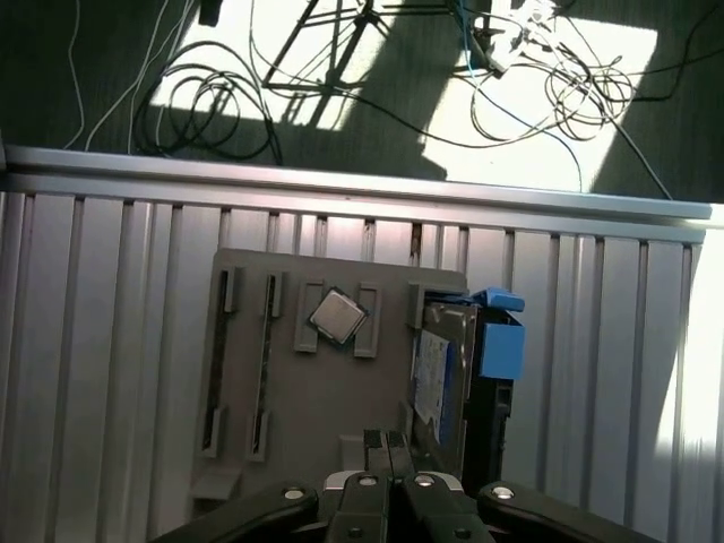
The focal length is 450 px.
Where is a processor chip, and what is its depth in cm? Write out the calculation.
Position in the image: (337, 317)
Opposite edges: (320, 304), (357, 331)
Span in the image = √((357 − 320)² + (331 − 304)²) = 46 px
Real span ≈ 3.6 cm
Distance = focal length × real span ÷ span in the image = 450 × 3.6 ÷ 46 = 35.2 cm
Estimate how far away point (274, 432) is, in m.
0.359
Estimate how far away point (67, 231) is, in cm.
36.2
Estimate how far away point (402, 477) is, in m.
0.123
